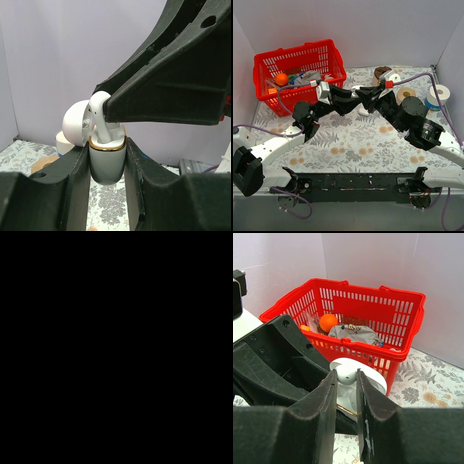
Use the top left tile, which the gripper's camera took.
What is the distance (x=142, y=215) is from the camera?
6.7 cm

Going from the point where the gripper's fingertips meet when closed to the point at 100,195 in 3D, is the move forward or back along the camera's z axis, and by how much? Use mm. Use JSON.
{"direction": "forward", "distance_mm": 438}

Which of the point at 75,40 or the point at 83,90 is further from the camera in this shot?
the point at 83,90

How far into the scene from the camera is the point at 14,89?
799mm

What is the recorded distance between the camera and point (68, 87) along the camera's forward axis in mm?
744

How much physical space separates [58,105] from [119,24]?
39.7 centimetres

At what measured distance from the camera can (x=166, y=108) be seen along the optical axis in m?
0.12

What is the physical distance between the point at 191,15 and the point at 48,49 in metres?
0.66

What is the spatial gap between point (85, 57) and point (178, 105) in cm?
61.9

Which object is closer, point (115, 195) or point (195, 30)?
point (195, 30)

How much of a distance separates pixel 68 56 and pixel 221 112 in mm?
655

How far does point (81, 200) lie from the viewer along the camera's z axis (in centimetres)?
9.0

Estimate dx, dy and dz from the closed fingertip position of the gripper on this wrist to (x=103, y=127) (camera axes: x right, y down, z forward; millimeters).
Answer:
(-1, -12, -38)

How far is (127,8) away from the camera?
1.963 feet

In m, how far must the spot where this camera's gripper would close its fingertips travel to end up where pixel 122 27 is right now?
0.57

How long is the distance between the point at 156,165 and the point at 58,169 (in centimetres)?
4.4

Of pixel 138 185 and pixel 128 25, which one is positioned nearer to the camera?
pixel 138 185

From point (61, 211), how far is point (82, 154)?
4.3 cm

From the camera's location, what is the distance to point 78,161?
0.09 metres

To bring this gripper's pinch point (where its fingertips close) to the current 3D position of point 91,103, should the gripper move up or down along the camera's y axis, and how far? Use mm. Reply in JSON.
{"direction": "up", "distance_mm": 26}

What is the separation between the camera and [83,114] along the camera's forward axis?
10.6 centimetres

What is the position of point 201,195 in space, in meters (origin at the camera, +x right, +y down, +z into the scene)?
(0.015, 0.014, 0.033)

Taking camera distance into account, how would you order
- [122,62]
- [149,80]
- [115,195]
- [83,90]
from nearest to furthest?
[149,80] < [115,195] < [122,62] < [83,90]

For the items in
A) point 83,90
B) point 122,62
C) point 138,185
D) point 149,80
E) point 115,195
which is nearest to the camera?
point 138,185

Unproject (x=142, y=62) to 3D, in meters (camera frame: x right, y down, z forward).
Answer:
(0.019, -0.037, 0.132)

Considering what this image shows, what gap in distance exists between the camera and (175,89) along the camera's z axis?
117mm

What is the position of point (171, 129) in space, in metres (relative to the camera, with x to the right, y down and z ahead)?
(0.215, 0.055, 0.736)
